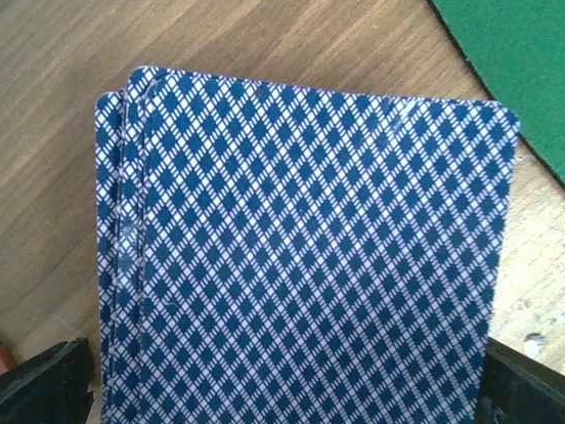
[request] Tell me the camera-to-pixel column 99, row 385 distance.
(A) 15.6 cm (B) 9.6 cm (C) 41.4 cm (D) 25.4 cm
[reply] (B)
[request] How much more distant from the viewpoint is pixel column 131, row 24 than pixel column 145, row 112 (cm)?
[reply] 2.1 cm
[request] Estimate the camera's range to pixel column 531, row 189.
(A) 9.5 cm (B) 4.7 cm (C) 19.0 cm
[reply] (A)
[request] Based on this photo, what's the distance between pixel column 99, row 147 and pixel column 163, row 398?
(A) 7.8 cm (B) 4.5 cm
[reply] (B)
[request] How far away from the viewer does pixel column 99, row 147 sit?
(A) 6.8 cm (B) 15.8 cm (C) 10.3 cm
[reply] (A)
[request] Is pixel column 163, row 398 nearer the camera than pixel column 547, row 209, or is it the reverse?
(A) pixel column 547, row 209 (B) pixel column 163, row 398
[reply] (B)
